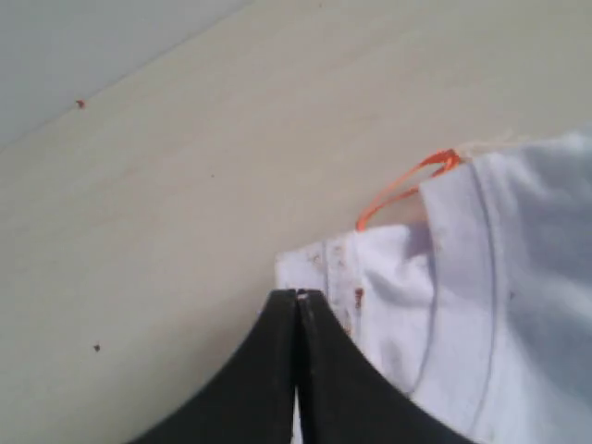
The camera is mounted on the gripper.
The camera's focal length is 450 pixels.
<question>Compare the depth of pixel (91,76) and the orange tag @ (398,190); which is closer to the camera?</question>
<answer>The orange tag @ (398,190)</answer>
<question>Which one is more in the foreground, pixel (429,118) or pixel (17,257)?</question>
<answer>Pixel (429,118)</answer>
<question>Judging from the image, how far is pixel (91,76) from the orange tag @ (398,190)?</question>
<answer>25.3 cm</answer>
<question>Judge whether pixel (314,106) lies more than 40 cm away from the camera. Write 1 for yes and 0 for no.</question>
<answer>0</answer>
